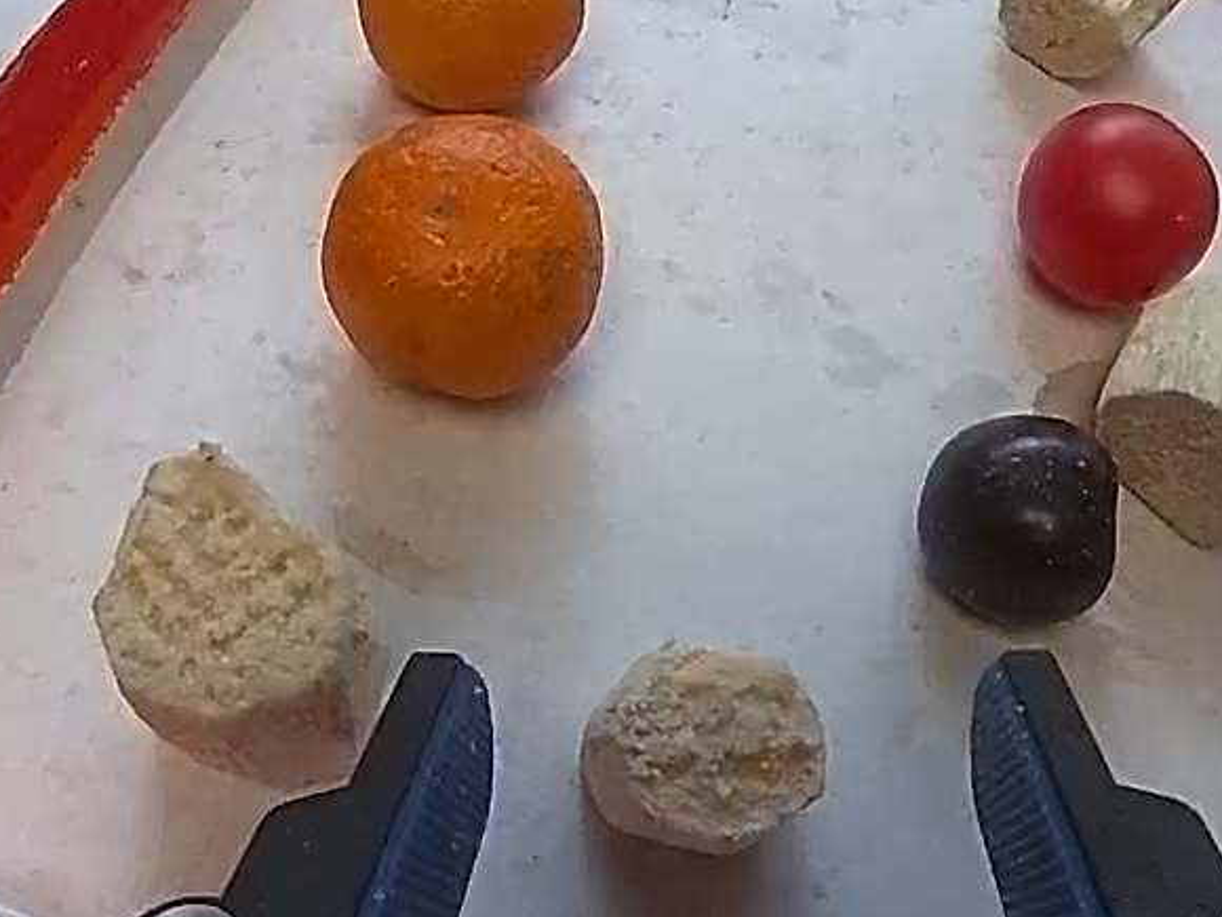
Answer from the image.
<question>In a left-to-right scan of the image, is the red tomato at (1113, 199) met before or after the midpoint?</question>
<answer>after</answer>
<question>Counting items across the picture from one side, which side, right or left, should you count from for the orange at (458, 228) to be counted after the red tomato at (1113, 199)?</question>
<answer>right</answer>
